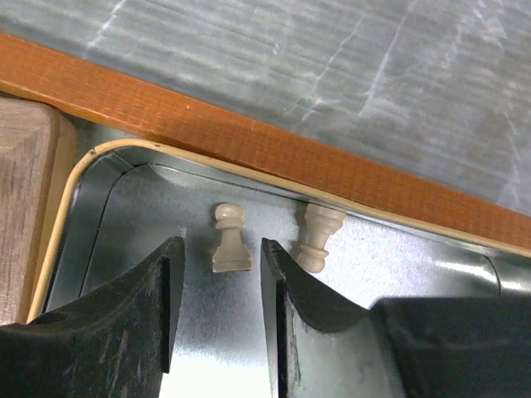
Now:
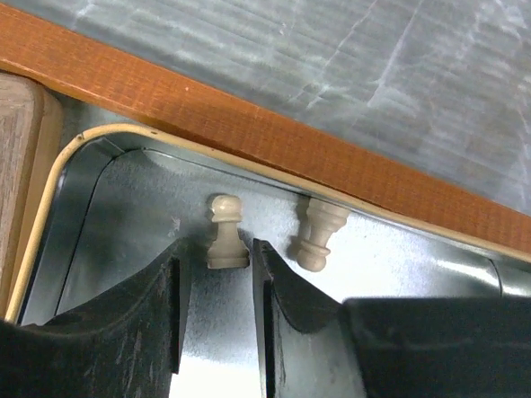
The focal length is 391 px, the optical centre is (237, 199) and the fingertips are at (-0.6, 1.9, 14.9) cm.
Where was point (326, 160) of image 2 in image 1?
[319, 167]
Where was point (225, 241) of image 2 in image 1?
[228, 246]
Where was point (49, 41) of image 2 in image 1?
[64, 70]
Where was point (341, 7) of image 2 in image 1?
[329, 27]
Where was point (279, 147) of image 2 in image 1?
[275, 157]
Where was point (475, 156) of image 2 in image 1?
[466, 159]
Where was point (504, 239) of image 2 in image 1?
[495, 235]
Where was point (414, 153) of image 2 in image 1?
[406, 158]
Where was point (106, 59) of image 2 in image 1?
[114, 84]
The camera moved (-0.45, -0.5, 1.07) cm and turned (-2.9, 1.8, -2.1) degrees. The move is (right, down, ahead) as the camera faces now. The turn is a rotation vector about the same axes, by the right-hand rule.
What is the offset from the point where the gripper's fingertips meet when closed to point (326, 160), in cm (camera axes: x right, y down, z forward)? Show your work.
Same point in image 1: (319, 167)
Lens distortion: small
Corrected for the turn = (319, 167) rotated by (2.9, -1.8, 2.1) degrees = (308, 150)
Disparity in x = 308 - 326 = -18 px
Pixels from centre = 308 - 237 = 71 px
Depth = (focal length × move right - pixels from centre × move ahead) / disparity = (391 × (-0.45) - 71 × 1.07) / (-18) = (-175.95 - 75.97) / (-18) = -251.92 / (-18) = 14.0 cm
Right of the camera = (x - centre x) × depth / focal length = (326 - 237) × 14.0 / 391 = 3.2 cm
Down from the camera = (y - centre y) × depth / focal length = (160 - 199) × 14.0 / 391 = -1.4 cm
From the fingertips = (right, down, depth) - fingertips = (3.2, -1.4, 14.0) - (-0.6, 1.9, 14.9) = (3.8, -3.3, -0.9) cm
If I closed now, would that point be between the fingertips? no
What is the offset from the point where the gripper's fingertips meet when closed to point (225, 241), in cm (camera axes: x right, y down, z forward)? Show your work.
Same point in image 1: (228, 246)
Lens distortion: small
Corrected for the turn = (228, 246) rotated by (2.9, -1.8, 2.1) degrees = (214, 225)
Disparity in y = 225 - 241 = -16 px
Pixels from centre = 225 - 199 = 26 px
Depth = (focal length × move down - pixels from centre × move ahead) / disparity = (391 × (-0.5) - 26 × 1.07) / (-16) = (-195.5 - 27.82) / (-16) = -223.32 / (-16) = 14.0 cm
Right of the camera = (x - centre x) × depth / focal length = (225 - 237) × 14.0 / 391 = -0.4 cm
Down from the camera = (y - centre y) × depth / focal length = (241 - 199) × 14.0 / 391 = 1.5 cm
From the fingertips = (right, down, depth) - fingertips = (-0.4, 1.5, 14.0) - (-0.6, 1.9, 14.9) = (0.2, -0.4, -0.9) cm
If I closed now, would that point be between the fingertips? yes
